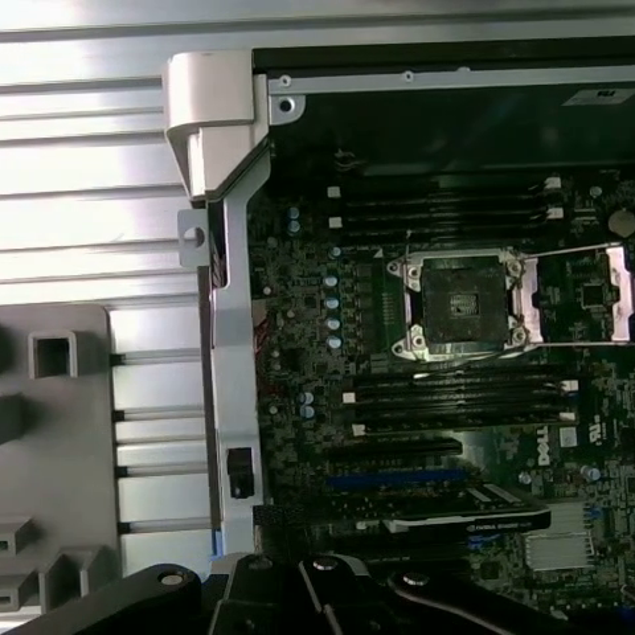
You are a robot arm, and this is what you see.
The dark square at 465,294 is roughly 5.6 centimeters across.
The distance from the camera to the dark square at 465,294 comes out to 35.6 centimeters.
